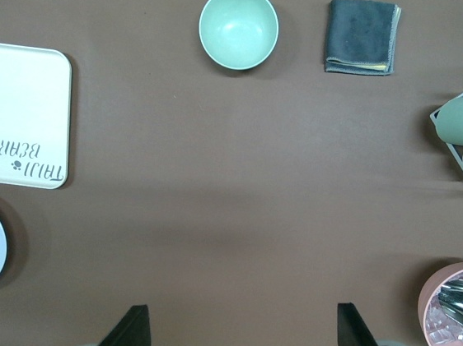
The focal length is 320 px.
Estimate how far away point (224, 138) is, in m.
0.609
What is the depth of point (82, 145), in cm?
62.2
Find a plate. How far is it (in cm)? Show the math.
Pixel: (35, 74)
Endpoints: (35, 48), (35, 186)
Span in the image = 186 - 48 = 138 px
True span ~ 26.6 cm
Distance from the camera = focal length * true span / span in the image = 320 * 26.6 / 138 = 61.7 cm
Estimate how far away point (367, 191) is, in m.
0.609
